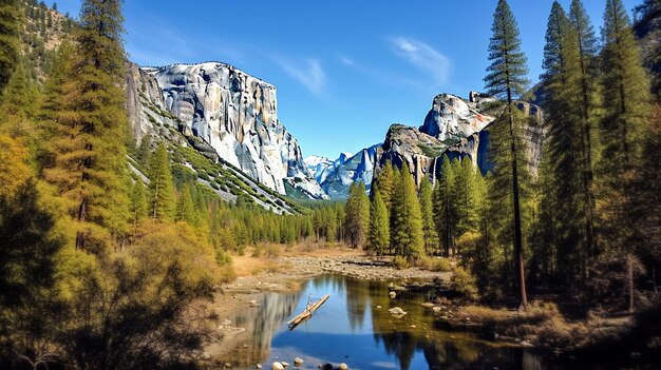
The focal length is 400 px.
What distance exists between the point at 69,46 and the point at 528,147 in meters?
27.0

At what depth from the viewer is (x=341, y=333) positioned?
24469 mm

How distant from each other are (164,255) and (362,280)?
97.2 ft

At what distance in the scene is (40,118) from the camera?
3259 cm

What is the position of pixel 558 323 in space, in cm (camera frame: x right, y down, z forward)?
(1154, 702, 2005)

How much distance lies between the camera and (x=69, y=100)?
1886 centimetres

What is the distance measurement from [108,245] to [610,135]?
27.5 meters

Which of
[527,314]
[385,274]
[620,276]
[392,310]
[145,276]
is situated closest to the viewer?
[145,276]

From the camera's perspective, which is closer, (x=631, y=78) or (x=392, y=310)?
(x=631, y=78)

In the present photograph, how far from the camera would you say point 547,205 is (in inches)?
1243

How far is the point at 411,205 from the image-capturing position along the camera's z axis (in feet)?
199

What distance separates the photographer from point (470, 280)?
30.6 meters

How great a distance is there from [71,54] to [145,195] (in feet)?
117

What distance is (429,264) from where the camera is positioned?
57094mm

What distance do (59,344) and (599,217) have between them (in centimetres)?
2562

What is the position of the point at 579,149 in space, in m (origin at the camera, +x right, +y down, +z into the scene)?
(15.16, -2.19, 24.09)

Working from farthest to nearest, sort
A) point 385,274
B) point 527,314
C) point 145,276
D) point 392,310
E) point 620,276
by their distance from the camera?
1. point 385,274
2. point 392,310
3. point 527,314
4. point 620,276
5. point 145,276

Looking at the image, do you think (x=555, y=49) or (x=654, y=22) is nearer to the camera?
(x=654, y=22)

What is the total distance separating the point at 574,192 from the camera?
79.1ft

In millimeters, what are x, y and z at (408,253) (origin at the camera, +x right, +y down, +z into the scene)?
(11912, 10534, 60656)

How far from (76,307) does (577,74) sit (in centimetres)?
2765

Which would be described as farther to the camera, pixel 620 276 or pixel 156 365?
pixel 620 276

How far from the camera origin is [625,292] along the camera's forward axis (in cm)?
2055
